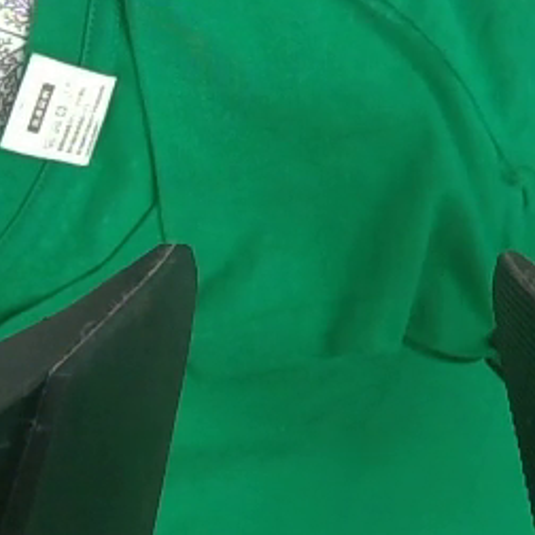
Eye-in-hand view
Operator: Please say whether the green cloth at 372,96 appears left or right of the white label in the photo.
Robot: Right
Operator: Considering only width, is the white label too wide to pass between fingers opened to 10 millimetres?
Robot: Yes
